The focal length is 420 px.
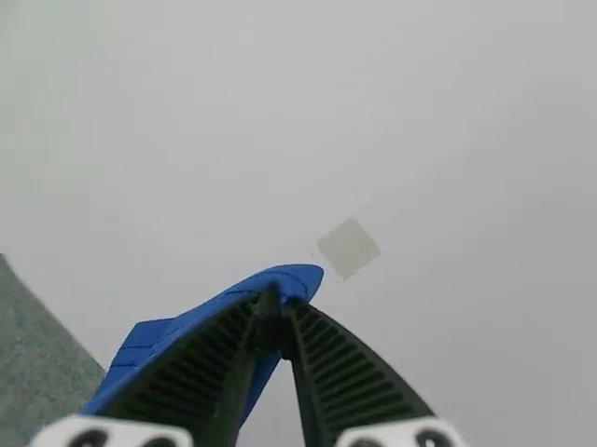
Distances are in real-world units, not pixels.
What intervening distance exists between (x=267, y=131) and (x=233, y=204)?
101mm

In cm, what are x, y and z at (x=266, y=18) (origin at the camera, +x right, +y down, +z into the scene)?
(-5.2, -25.8, 52.9)

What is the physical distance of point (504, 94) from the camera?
49.5cm

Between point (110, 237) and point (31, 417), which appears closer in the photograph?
point (31, 417)

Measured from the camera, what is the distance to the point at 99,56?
1.836ft

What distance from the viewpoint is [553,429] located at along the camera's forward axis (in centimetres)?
48.3

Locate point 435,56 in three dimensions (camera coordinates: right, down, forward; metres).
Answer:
(0.153, -0.202, 0.508)

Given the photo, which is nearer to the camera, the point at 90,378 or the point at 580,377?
the point at 580,377

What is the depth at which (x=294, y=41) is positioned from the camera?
52.6 cm

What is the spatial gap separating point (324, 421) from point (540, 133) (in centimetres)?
50.6

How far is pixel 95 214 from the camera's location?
55.9cm

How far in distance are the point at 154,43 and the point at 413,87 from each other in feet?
1.108

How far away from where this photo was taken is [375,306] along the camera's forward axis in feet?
1.630

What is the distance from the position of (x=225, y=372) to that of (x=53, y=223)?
572 mm

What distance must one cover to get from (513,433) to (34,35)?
0.785 m

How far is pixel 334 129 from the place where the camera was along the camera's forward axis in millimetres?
517

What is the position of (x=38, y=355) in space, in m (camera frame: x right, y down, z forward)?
(-0.323, 0.158, 0.506)

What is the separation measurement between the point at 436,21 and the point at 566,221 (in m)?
0.280

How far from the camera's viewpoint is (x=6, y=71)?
0.570 m

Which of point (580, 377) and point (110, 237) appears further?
point (110, 237)

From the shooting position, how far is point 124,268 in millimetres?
552
